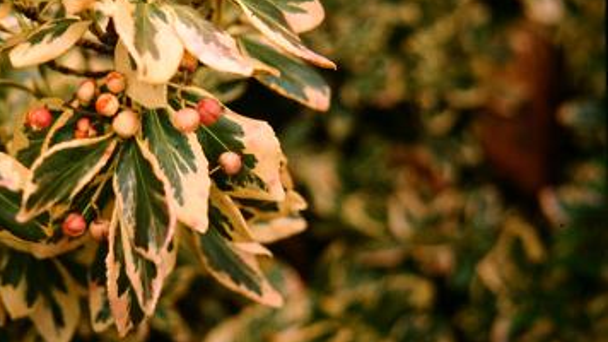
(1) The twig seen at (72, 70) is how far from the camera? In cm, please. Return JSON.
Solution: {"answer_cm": 36}
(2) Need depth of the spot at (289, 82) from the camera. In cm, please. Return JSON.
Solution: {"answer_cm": 37}
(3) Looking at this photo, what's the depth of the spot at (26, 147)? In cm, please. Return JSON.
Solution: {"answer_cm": 34}
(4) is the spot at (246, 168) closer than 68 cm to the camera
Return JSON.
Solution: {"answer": true}
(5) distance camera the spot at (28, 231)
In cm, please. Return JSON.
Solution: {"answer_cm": 33}
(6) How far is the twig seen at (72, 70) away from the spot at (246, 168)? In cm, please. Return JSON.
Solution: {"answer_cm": 6}
